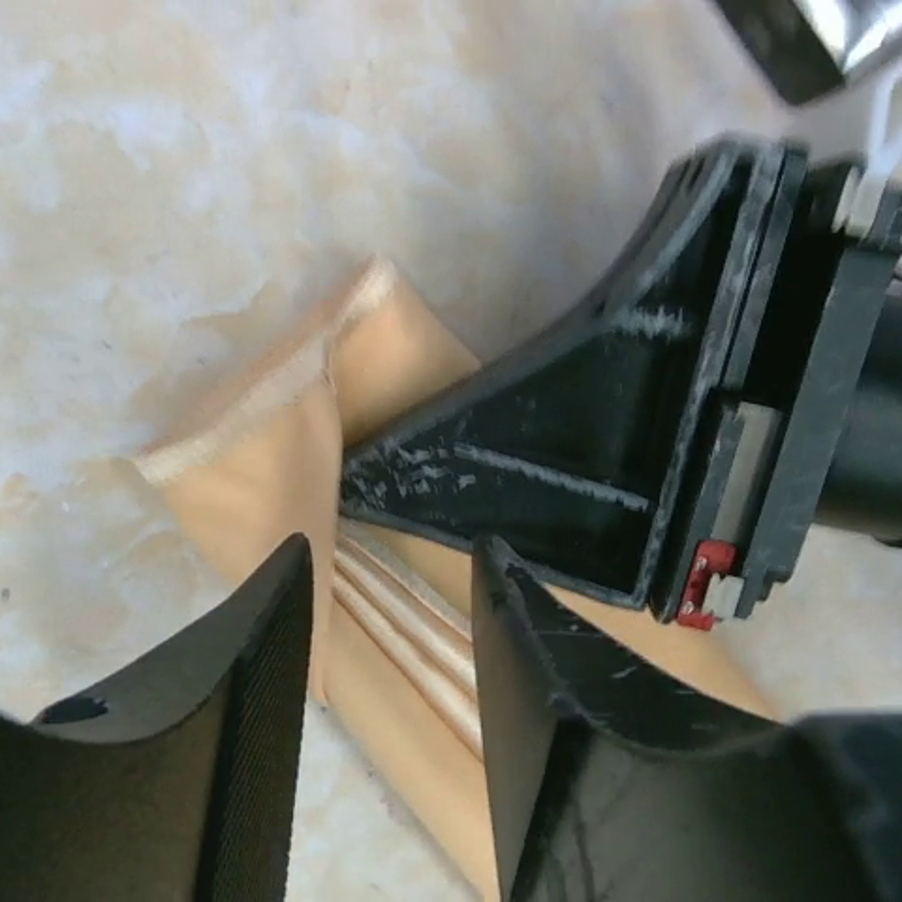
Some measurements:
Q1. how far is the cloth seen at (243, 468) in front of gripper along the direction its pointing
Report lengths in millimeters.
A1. About 41 millimeters, forward only.

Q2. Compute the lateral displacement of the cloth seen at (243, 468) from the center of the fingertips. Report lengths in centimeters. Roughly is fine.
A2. It comes to 4 centimeters to the left.

